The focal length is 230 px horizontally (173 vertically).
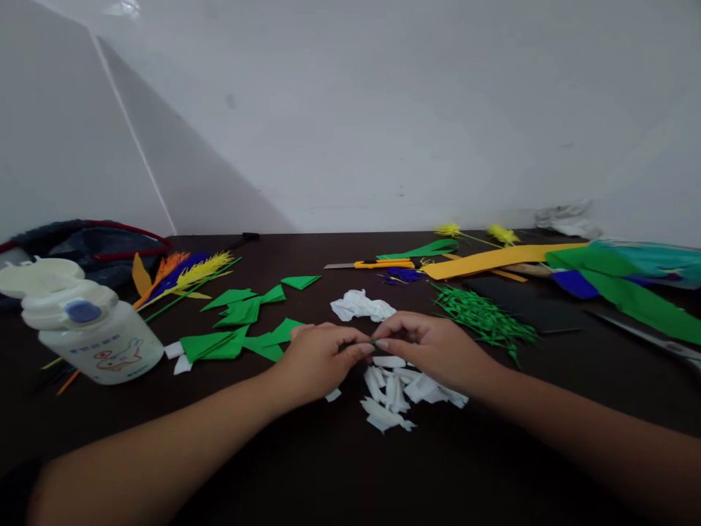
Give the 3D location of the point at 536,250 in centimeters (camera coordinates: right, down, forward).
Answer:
(41.2, -3.9, 58.4)

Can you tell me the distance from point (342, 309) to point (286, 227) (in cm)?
51.2

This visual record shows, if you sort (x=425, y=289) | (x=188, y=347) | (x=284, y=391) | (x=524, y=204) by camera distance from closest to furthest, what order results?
(x=284, y=391), (x=188, y=347), (x=425, y=289), (x=524, y=204)

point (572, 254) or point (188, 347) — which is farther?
point (572, 254)

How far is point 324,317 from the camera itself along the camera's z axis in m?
0.369

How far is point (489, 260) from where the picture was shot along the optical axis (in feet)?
1.856

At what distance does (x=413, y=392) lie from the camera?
0.251m

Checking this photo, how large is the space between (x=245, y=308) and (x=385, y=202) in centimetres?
60.2

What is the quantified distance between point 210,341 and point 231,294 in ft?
0.439

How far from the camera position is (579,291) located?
0.450 metres

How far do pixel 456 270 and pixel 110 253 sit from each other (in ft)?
2.422

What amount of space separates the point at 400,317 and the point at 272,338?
0.610 ft

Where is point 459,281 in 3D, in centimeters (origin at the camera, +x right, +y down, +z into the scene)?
(21.4, 4.8, 49.9)

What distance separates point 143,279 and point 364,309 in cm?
44.1

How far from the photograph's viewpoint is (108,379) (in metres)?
0.217

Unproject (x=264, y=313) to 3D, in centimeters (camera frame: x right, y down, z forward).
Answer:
(-14.4, 11.4, 36.6)

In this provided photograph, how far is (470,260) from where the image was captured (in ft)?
1.877

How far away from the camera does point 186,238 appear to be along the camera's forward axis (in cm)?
83.9

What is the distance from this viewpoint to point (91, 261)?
382 mm

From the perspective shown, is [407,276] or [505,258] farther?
[505,258]

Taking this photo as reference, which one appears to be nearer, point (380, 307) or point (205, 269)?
point (380, 307)

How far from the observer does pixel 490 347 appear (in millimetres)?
332

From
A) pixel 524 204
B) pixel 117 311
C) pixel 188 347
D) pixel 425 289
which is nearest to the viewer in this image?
pixel 117 311
